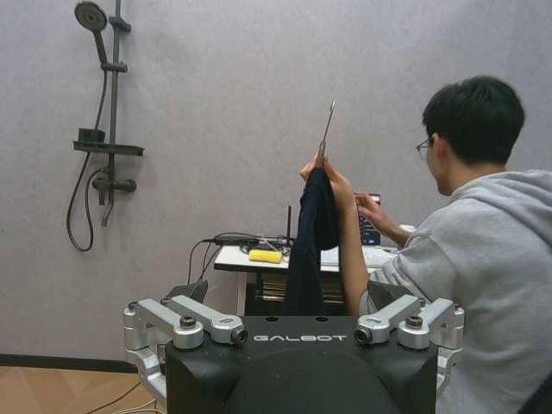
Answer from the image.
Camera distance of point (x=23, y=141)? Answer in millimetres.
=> 1569 millimetres
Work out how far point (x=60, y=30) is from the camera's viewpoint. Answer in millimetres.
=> 1523 millimetres
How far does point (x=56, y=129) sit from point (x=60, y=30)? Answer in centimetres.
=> 44.5 centimetres
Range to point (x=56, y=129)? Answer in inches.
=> 61.7 inches
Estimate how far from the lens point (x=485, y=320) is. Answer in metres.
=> 0.569 metres
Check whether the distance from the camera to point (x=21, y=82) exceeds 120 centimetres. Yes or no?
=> Yes
